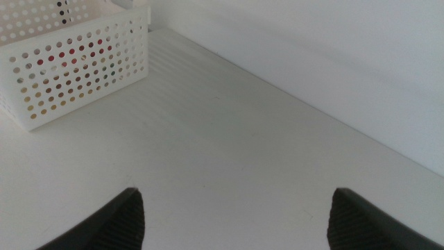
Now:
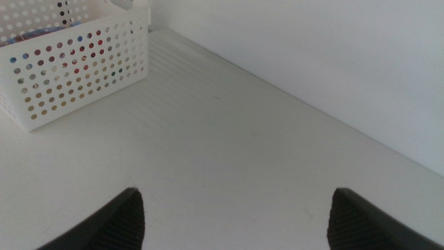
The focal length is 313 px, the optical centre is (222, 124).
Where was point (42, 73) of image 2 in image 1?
[41, 72]
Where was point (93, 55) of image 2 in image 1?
[92, 54]
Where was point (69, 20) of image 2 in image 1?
[68, 19]
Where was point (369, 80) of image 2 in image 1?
[369, 80]
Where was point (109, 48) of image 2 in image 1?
[109, 48]
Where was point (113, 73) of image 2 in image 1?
[113, 73]
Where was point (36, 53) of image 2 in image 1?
[35, 52]
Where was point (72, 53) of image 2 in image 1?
[72, 52]
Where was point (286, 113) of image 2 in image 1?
[286, 113]
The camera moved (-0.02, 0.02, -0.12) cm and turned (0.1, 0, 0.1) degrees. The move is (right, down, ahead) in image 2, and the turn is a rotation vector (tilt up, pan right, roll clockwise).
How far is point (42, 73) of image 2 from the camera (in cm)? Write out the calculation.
Same point in image 1: (41, 72)
Lens distortion: small
Without the rotation = (41, 72) rotated by (-0.1, 0, -0.1) degrees = (41, 73)
Parallax in x = 41 - 42 = -1 px, too small to triangulate
Depth: about 43.7 cm
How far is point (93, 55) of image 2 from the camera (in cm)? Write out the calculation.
Same point in image 1: (92, 54)
Lens distortion: small
Without the rotation = (92, 54) rotated by (-0.1, 0, -0.1) degrees = (92, 55)
Parallax in x = 92 - 93 = -1 px, too small to triangulate
Depth: about 49.0 cm
